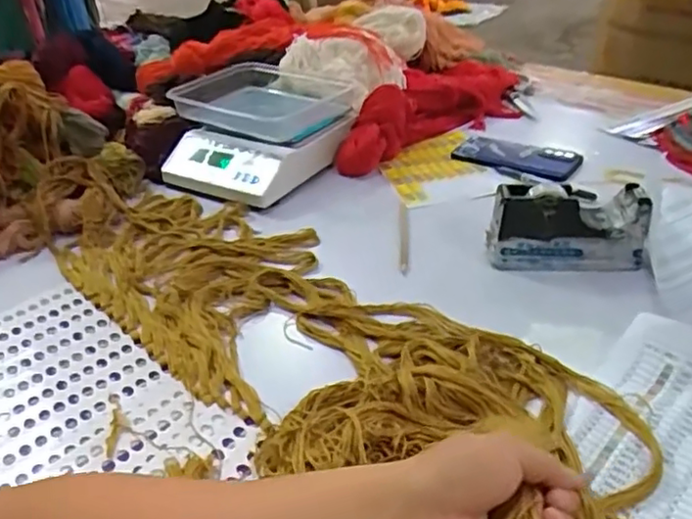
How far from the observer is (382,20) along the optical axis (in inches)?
46.42

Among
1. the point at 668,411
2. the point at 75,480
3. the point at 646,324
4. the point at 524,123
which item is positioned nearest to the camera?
the point at 75,480

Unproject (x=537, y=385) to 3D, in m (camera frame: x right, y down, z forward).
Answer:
(0.158, 0.105, 0.531)

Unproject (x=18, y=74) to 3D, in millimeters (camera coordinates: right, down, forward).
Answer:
(-447, -252, 826)

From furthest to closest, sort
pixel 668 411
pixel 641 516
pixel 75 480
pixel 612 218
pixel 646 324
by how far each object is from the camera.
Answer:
pixel 612 218
pixel 646 324
pixel 668 411
pixel 641 516
pixel 75 480

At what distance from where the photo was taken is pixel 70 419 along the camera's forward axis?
0.515 m

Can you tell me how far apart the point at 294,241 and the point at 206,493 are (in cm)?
43.6

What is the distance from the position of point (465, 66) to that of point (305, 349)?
2.674 ft

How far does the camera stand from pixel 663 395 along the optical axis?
0.520 meters

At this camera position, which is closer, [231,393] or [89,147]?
[231,393]

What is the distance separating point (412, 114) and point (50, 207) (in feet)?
1.717

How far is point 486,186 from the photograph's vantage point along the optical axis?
0.838m

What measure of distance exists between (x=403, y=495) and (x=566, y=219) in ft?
1.347

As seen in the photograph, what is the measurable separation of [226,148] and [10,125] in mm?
273

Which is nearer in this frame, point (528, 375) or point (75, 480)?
point (75, 480)

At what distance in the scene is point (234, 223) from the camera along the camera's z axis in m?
0.791

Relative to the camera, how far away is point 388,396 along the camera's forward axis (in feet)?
1.614

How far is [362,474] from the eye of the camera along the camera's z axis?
0.345m

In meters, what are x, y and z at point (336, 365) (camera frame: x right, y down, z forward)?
(-0.010, 0.098, 0.572)

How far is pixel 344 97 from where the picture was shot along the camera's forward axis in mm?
849

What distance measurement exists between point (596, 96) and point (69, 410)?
0.923m

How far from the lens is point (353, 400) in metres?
0.495

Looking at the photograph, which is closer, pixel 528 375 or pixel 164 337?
pixel 528 375
